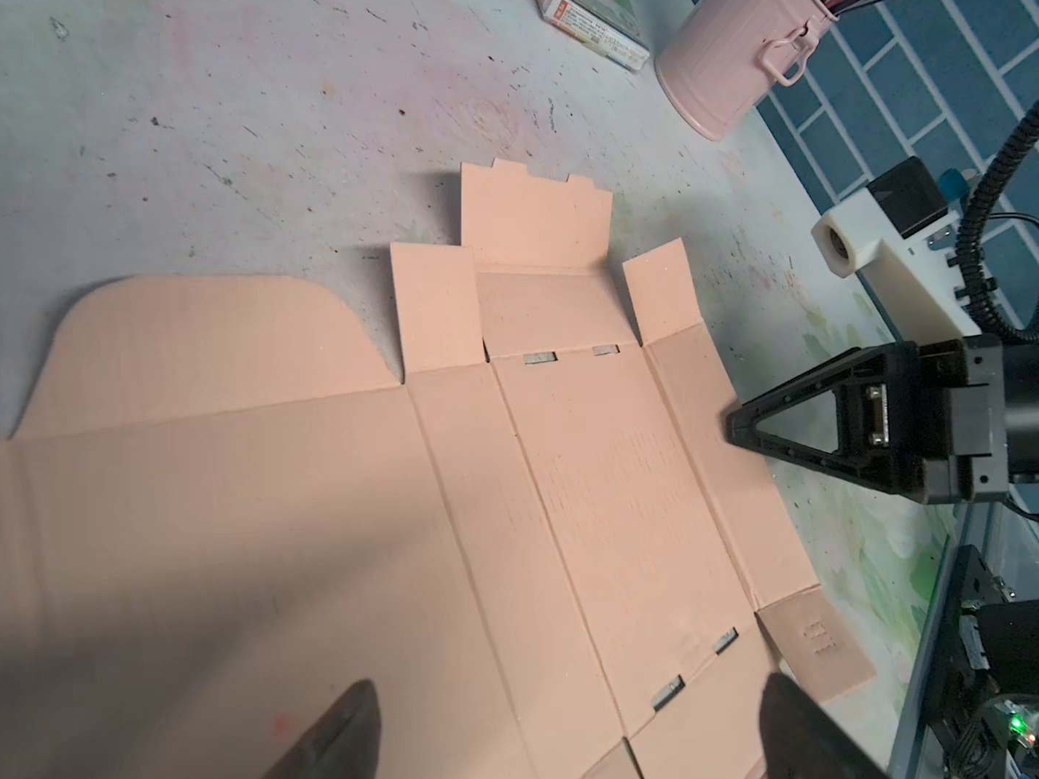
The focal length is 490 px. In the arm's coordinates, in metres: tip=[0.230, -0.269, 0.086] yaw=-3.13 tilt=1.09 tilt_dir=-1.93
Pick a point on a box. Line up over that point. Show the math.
Box: pixel (242, 525)
Where the gripper would land: (415, 705)
Error right in the picture ≈ -0.058 m
Error up in the picture ≈ 0.043 m
Picture right, in the arm's axes = (cos(yaw), sin(yaw)) = (cos(-3.13), sin(-3.13)) = (-1.000, -0.012)
Picture up, in the arm's axes = (-sin(yaw), cos(yaw)) = (0.012, -1.000)
Move = error right × picture right + error up × picture up = -0.058 × (-1.000, -0.012) + 0.043 × (0.012, -1.000) = (0.059, -0.042) m
Goal = tip + move = (0.230, -0.269) + (0.059, -0.042) = (0.289, -0.311) m
Distance to move = √(0.059² + (-0.042)²) = 0.072 m
Lined up before the move (within 0.02 m)? 0.072 ≥ 0.02, so no
